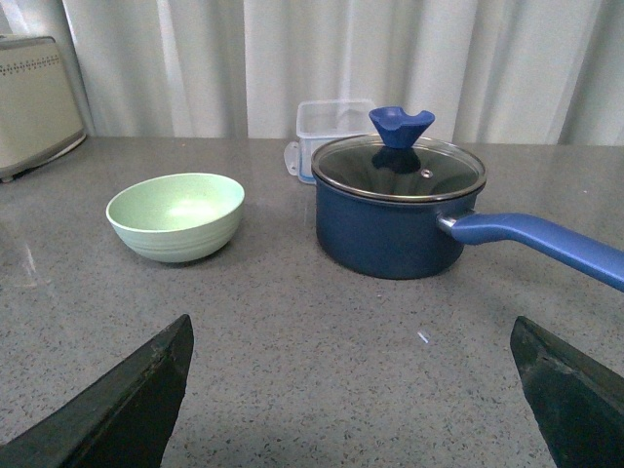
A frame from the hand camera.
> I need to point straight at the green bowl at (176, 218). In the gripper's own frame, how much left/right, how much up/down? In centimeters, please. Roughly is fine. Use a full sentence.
The in-plane displacement from the gripper axis to the green bowl at (176, 218) amounts to 16 cm to the left and 13 cm down.
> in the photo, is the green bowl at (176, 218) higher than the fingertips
Yes.
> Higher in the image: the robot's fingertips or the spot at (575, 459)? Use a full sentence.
The robot's fingertips are higher in the image.
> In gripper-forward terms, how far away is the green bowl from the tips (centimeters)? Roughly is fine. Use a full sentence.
The gripper's remaining advance to be level with the green bowl is 31 cm.
